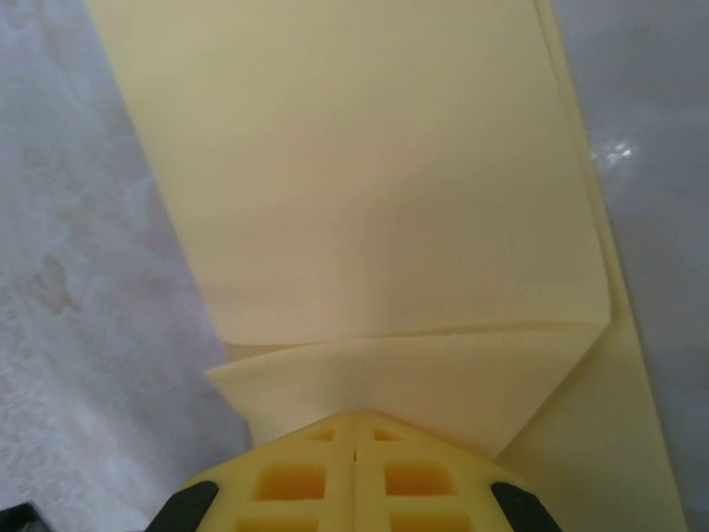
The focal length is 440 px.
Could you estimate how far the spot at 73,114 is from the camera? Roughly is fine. 14 cm
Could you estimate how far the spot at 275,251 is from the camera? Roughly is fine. 10 cm
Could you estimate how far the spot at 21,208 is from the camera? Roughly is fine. 19 cm
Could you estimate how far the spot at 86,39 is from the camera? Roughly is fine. 12 cm
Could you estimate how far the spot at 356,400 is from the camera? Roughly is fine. 10 cm
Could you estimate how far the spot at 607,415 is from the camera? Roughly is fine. 7 cm
